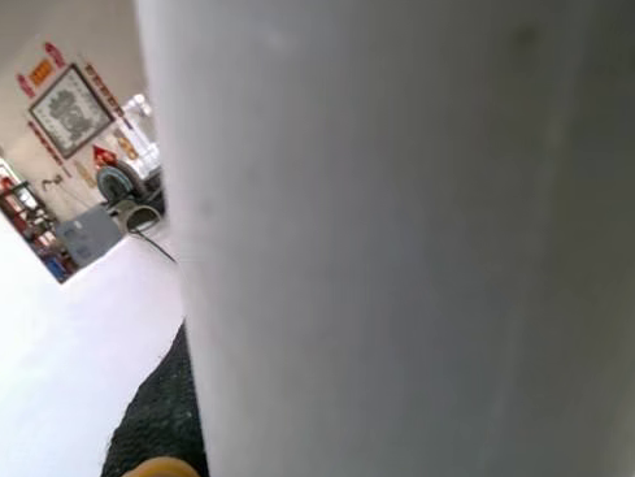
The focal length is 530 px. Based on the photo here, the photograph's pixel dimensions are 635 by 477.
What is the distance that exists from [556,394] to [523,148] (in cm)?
2.6

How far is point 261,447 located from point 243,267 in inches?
0.89

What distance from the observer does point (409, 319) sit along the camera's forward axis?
0.050m

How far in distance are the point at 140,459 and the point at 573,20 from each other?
64 millimetres

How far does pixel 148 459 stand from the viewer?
63mm

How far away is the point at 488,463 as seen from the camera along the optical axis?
56 millimetres

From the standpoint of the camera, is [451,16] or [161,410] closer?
[451,16]

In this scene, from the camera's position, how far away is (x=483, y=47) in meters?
0.041

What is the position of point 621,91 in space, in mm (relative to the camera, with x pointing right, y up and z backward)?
(24, 11, -42)

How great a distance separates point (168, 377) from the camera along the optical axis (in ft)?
0.233

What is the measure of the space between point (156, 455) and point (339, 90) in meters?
0.049

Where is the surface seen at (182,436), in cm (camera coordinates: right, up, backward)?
(-1.7, -2.5, -6.5)

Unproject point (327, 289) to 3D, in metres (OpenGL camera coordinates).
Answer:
(0.001, -0.005, -0.050)

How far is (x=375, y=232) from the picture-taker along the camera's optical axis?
0.047m

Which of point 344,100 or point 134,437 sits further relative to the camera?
point 134,437

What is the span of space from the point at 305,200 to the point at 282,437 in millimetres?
28

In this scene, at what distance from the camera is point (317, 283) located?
0.050 meters

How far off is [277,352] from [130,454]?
0.083 ft

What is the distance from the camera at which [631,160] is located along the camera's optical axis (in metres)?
0.044

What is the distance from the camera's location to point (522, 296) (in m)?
0.048

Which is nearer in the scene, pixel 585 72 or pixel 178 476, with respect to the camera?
pixel 585 72
